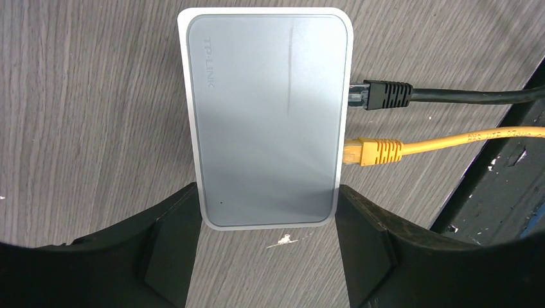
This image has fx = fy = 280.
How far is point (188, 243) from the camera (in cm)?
12.1
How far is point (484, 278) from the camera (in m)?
0.05
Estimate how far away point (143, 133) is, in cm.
16.9
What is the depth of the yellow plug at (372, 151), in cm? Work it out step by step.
Physical size ~ 1.3 cm
Opposite edges: (372, 164), (373, 138)
Size in pixels = sqrt((373 - 372)**2 + (164 - 138)**2) = 26 px
Distance = focal length * physical size / size in pixels = 280 * 1.3 / 26 = 14.0 cm
